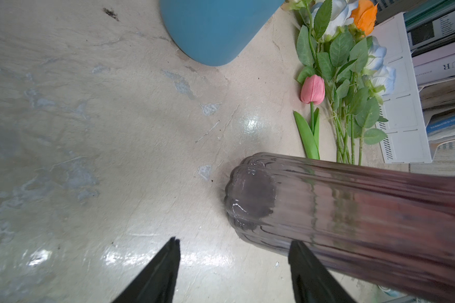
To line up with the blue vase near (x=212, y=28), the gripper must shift left.
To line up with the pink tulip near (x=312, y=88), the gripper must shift right.
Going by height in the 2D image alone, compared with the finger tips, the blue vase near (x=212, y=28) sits higher.
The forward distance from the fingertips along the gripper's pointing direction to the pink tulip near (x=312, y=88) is 22.7 cm.
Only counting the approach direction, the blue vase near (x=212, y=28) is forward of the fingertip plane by 11.8 cm.
